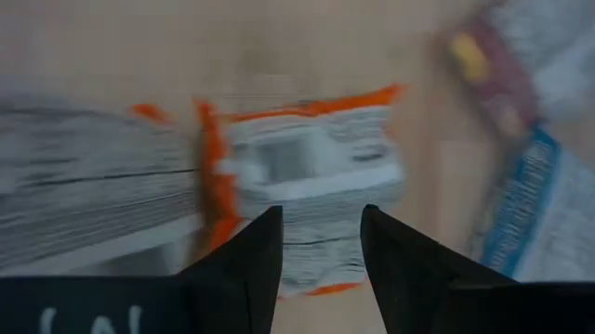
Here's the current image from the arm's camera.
> Quick one: fingertip distance to the packet located at [280, 149]? Measure in cm. Roughly is fine. Leave out the unit.
7
